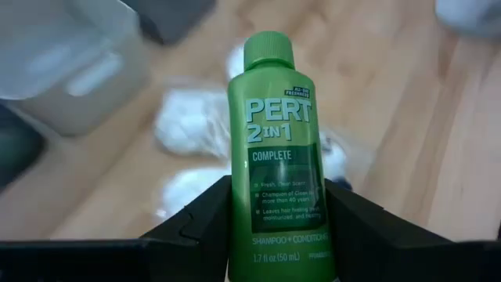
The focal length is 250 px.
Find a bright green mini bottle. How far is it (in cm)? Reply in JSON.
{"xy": [280, 238], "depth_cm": 7.9}
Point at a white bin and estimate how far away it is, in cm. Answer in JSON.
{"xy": [63, 52], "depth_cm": 31.8}
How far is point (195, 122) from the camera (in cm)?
26.6
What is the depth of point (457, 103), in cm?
33.3
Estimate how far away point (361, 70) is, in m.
0.34
